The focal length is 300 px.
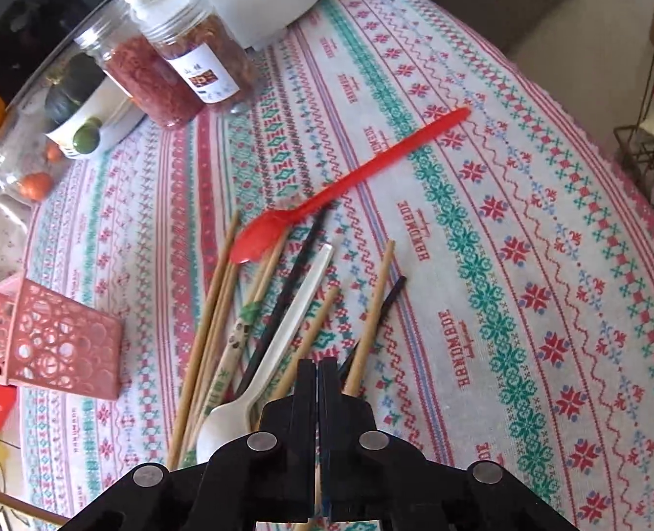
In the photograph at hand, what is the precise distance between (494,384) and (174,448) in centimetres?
19.4

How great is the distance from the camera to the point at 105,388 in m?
0.223

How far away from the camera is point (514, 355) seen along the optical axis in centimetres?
15.8

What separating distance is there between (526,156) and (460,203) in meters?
0.056

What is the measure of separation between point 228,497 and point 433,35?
342mm

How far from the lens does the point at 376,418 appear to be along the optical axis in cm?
17.1

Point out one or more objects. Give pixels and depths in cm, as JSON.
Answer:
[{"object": "black chopstick", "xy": [393, 291], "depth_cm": 19.4}, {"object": "red spoon", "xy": [349, 186], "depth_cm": 22.7}, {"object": "white spoon", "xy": [269, 359], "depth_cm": 20.1}]

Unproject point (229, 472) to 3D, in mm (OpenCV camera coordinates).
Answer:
(-21, 45, 66)

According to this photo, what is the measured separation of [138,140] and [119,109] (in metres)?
0.046

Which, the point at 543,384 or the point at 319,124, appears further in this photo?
the point at 319,124

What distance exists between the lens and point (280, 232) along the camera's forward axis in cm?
22.4

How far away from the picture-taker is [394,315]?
0.190 m

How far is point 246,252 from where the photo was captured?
22.9 centimetres

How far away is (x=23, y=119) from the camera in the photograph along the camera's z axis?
0.333 metres

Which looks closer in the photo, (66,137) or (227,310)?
(227,310)

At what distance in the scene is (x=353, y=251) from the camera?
21.3 centimetres

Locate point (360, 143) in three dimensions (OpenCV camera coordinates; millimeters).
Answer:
(24, -86, 243)

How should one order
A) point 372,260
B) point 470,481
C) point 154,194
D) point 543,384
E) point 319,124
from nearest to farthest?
point 470,481 < point 543,384 < point 372,260 < point 319,124 < point 154,194
